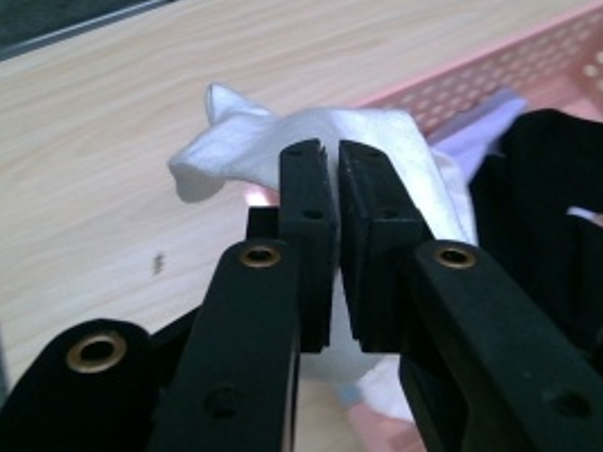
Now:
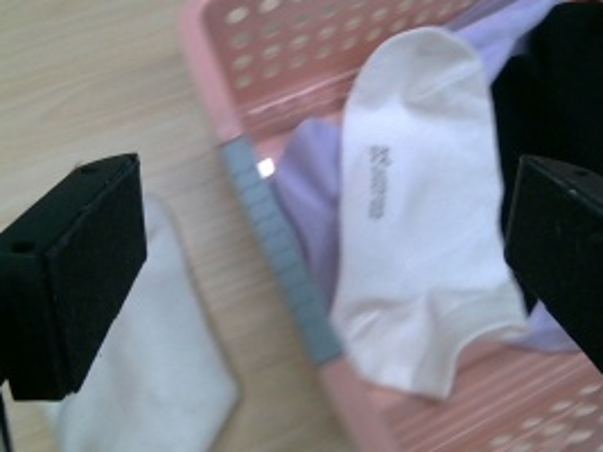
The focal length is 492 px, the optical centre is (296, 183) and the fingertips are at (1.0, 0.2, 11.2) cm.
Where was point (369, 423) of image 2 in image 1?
[381, 445]
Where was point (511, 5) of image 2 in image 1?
[482, 119]
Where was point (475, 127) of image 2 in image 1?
[458, 216]
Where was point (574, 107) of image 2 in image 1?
[532, 198]
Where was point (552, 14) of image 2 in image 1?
[516, 123]
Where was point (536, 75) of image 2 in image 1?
[503, 172]
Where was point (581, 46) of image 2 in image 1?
[539, 146]
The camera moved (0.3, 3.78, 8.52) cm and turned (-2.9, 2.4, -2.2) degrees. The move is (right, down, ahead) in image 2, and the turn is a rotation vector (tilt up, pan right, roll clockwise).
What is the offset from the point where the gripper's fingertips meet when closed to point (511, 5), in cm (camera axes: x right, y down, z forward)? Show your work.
In image 1: (482, 119)
Lens distortion: small
With the camera's turn undone = (482, 119) rotated by (2.9, -2.4, 2.2) degrees = (463, 101)
Disparity in y = 101 - 5 = 96 px
Pixels from centre = 101 - 183 = -82 px
Depth = (focal length × move down - pixels from centre × move ahead) / disparity = (492 × 3.78 - (-82) × 8.52) / 96 = (1859.76 - (-698.64)) / 96 = 2558.4 / 96 = 26.7 cm
Right of the camera = (x - centre x) × depth / focal length = (511 - 296) × 26.7 / 492 = 11.7 cm
Down from the camera = (y - centre y) × depth / focal length = (5 - 183) × 26.7 / 492 = -9.7 cm
From the fingertips = (right, down, depth) - fingertips = (11.7, -9.7, 26.7) - (1.0, 0.2, 11.2) = (10.7, -9.9, 15.5) cm
Would the fingertips close on that exact spot? no
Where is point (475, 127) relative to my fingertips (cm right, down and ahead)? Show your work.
In image 1: (458, 216)
Lens distortion: small
With the camera's turn undone = (458, 216) rotated by (2.9, -2.4, 2.2) degrees = (434, 196)
Disparity in y = 196 - 127 = 69 px
Pixels from centre = 196 - 183 = 13 px
Depth = (focal length × move down - pixels from centre × move ahead) / disparity = (492 × 3.78 - 13 × 8.52) / 69 = (1859.76 - 110.76) / 69 = 1749 / 69 = 25.3 cm
Right of the camera = (x - centre x) × depth / focal length = (475 - 296) × 25.3 / 492 = 9.2 cm
Down from the camera = (y - centre y) × depth / focal length = (127 - 183) × 25.3 / 492 = -2.9 cm
From the fingertips = (right, down, depth) - fingertips = (9.2, -2.9, 25.3) - (1.0, 0.2, 11.2) = (8.2, -3.1, 14.1) cm
Would the fingertips close on that exact spot? no
